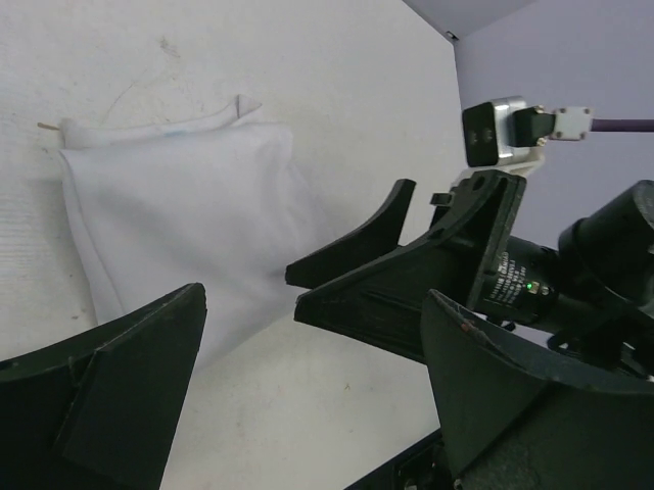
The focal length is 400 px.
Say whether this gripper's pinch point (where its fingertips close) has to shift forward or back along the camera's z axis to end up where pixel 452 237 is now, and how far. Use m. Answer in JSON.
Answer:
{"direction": "forward", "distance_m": 0.042}

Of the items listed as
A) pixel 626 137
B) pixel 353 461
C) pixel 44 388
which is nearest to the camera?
pixel 44 388

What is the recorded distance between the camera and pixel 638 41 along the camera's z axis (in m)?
0.658

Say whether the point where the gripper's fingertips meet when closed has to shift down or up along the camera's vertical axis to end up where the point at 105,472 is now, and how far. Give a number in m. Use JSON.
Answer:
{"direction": "down", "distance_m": 0.031}

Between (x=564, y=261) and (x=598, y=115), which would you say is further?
(x=598, y=115)

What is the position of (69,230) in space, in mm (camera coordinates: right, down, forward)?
(-176, -13, 276)

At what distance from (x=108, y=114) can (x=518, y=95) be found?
2.496 feet

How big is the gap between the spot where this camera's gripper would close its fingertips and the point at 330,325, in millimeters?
58

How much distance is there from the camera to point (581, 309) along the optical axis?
243 mm

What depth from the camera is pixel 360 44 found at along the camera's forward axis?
569 mm

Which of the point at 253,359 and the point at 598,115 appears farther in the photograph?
the point at 598,115

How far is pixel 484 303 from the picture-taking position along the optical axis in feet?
0.784

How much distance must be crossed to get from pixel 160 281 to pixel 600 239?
30.3 centimetres

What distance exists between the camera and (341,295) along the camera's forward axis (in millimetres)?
199

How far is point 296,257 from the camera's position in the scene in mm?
428

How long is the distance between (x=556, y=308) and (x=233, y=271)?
0.258 meters

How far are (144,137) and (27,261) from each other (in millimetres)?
128

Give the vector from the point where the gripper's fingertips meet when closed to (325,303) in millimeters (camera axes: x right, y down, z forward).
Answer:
(5, 10, 51)

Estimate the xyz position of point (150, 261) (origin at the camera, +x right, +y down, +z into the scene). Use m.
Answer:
(-0.136, 0.010, 0.314)

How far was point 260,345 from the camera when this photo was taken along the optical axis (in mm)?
380

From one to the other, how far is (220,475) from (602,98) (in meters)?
0.811

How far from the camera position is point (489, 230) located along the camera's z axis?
188mm

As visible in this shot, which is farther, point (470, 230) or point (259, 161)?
point (259, 161)

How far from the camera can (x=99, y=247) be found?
0.944 feet

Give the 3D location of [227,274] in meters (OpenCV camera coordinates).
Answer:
(-0.088, 0.022, 0.364)

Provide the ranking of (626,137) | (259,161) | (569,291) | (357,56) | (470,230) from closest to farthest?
1. (470,230)
2. (569,291)
3. (259,161)
4. (357,56)
5. (626,137)

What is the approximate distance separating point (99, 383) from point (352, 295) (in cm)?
13.2
